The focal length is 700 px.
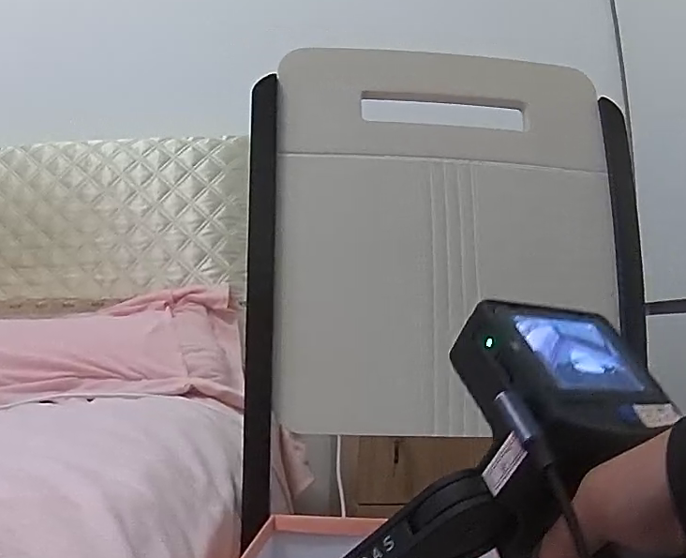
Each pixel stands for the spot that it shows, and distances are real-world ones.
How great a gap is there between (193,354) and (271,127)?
505 millimetres

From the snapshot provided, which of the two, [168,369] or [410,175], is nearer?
[410,175]

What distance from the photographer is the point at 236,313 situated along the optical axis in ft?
4.12

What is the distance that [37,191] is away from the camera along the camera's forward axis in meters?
1.32

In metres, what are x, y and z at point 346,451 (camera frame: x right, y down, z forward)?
(0.006, 0.257, 1.033)

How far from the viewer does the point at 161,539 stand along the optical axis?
322 millimetres

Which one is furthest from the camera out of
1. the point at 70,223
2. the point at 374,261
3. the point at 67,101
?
the point at 67,101

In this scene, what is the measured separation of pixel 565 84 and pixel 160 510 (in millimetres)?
510

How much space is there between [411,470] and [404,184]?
53.1 centimetres

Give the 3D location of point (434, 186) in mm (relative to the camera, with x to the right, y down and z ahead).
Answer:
(77, -79, 590)

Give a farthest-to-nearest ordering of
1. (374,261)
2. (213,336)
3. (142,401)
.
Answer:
1. (213,336)
2. (142,401)
3. (374,261)

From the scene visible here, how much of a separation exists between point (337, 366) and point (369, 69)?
26.5 cm

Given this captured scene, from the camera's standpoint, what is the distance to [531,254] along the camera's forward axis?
22.88 inches

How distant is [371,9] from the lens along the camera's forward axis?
1539 millimetres

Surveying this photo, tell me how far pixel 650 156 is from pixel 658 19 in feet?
1.03

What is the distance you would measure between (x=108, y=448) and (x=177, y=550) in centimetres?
14.5

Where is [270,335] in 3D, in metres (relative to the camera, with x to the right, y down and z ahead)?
(-0.057, 0.044, 0.553)

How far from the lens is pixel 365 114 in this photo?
614 mm

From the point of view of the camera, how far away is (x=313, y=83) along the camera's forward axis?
1.989 feet

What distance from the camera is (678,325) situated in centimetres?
133.9

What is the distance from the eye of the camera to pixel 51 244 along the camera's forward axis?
130.3cm

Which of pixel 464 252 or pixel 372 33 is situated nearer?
pixel 464 252

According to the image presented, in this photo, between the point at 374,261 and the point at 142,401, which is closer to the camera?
the point at 374,261
